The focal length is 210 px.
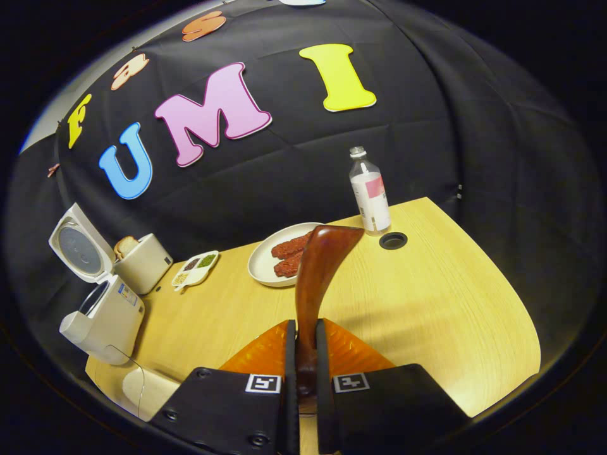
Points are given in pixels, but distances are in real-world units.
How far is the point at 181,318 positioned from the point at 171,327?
3.8cm

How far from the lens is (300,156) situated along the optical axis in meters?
0.552

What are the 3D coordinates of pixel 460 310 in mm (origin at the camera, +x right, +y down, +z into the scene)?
(196, 116, 172)

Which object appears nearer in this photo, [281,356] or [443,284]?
[281,356]

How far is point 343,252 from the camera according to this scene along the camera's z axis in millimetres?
94

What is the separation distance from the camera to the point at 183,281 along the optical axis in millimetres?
489

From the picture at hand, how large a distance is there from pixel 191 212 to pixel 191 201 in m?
0.045

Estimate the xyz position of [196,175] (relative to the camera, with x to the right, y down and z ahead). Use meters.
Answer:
(-0.352, -0.198, 0.580)

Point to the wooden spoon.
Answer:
(316, 272)

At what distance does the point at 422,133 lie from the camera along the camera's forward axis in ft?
1.603

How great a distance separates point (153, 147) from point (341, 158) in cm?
65.3

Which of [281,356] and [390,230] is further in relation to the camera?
[390,230]

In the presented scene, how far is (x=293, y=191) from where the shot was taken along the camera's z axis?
1.997ft

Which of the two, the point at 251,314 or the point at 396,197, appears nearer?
the point at 251,314

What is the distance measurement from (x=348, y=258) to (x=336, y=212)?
0.306 metres

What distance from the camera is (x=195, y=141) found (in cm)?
52.2

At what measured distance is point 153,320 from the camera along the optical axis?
0.375m

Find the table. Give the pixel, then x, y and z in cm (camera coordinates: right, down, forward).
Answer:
(436, 303), at (17.3, 11.1, 20.1)

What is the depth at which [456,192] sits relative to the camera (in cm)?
58.2

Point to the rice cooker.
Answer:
[104, 313]
